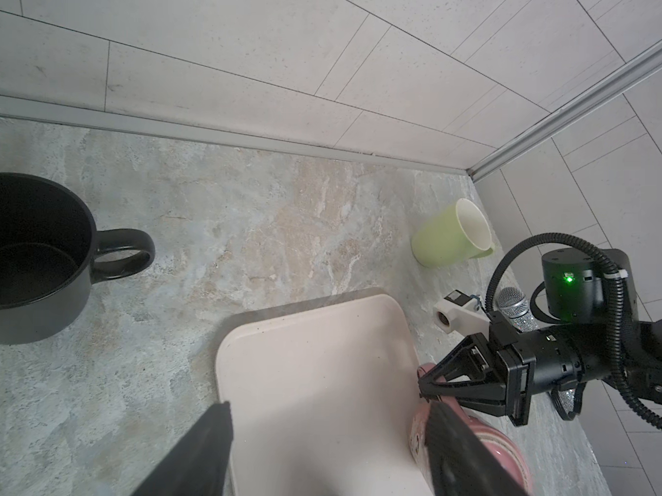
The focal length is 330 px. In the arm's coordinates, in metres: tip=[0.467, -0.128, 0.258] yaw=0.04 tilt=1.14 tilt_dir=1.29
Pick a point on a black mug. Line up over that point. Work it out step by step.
Black mug: at (2, 244)
Going straight down, the gripper lands at: (165, 440)
Error right in the image ~ -0.146 m
Error up in the image ~ 0.116 m
Image right, in the arm's axes = (cos(yaw), sin(yaw)) = (cos(0.04), sin(0.04)) = (0.999, 0.040)
Image up, in the arm's axes = (-sin(yaw), cos(yaw)) = (-0.040, 0.999)
Move = error right * image right + error up * image up = -0.146 * (0.999, 0.040) + 0.116 * (-0.040, 0.999) = (-0.150, 0.110) m
New position = tip + move = (0.467, -0.128) + (-0.150, 0.110) = (0.317, -0.018) m
Distance to move = sqrt((-0.150)**2 + 0.110**2) = 0.186 m
Lined up before the move (within 0.02 m)? 0.186 >= 0.02, so no
